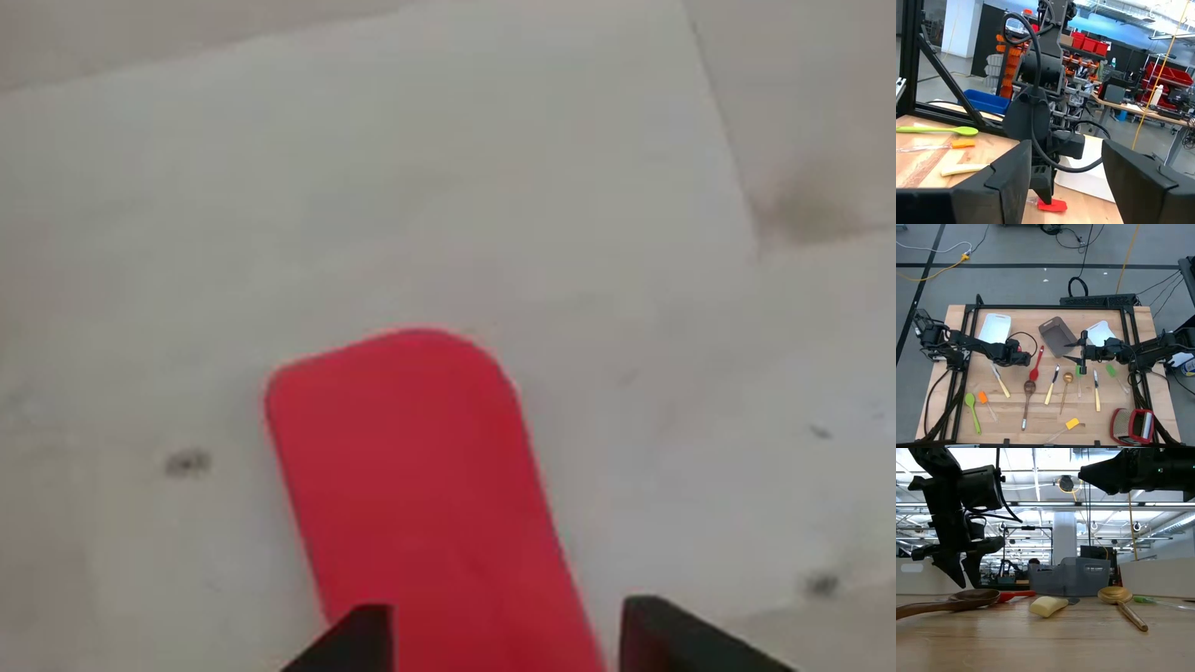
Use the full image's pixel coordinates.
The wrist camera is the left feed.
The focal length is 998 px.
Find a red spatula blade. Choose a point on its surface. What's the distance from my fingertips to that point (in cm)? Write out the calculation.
Where the fingertips would meet: pixel (499, 635), depth ≈ 11.0 cm
Red spatula blade: pixel (440, 566), depth ≈ 12.6 cm
Forward = object depth - fingertip depth = 12.6 - 11.0 = 1.6 cm
Right of the fingertips ≈ -0.6 cm
Down from the fingertips ≈ -0.6 cm
Straight-line distance = √(forward² + right² + down²) = √(1.6² + (-0.6)² + (-0.6)²) = 1.8 cm
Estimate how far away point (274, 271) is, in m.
0.13
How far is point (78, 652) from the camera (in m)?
0.12
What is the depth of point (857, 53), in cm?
14.0
